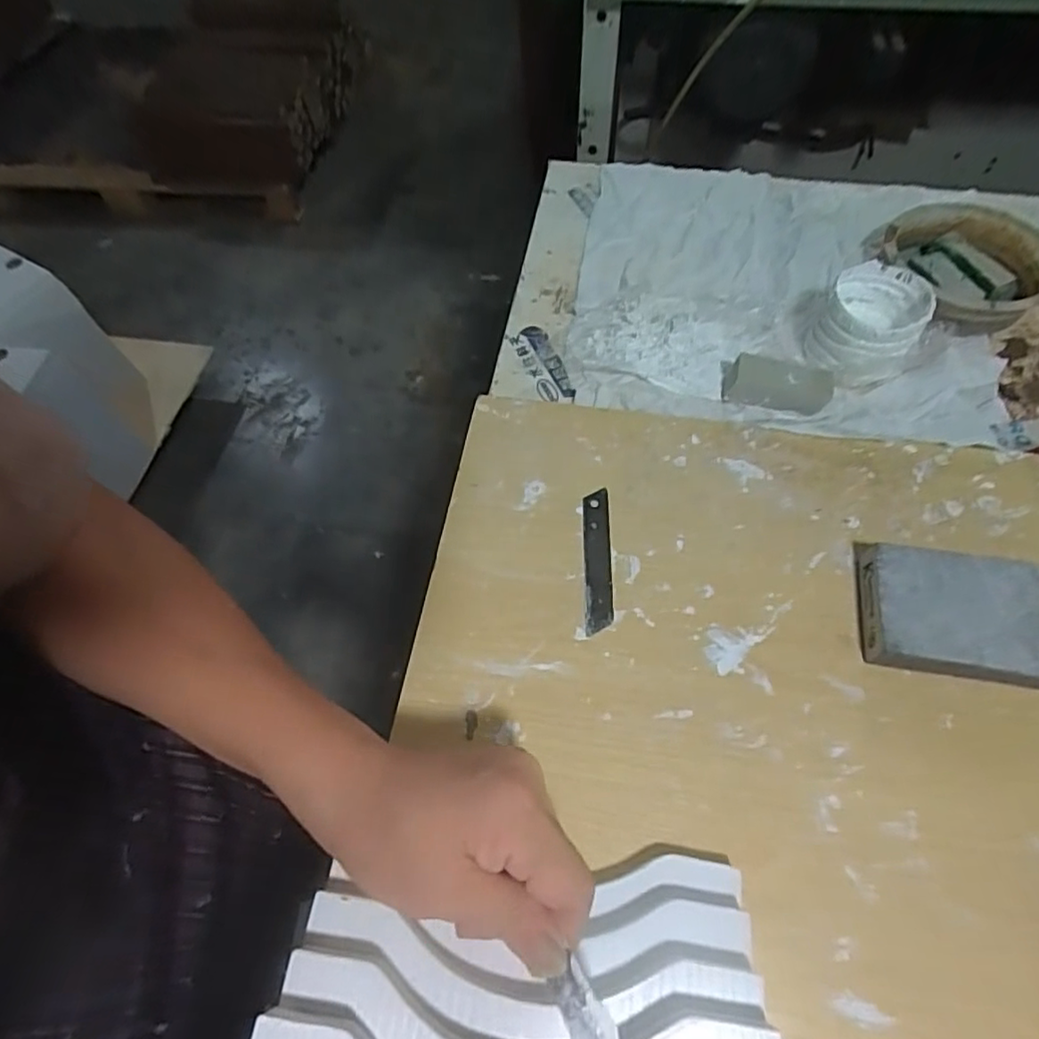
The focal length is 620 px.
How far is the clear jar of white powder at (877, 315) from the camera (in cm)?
45.3
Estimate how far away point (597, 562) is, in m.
0.393
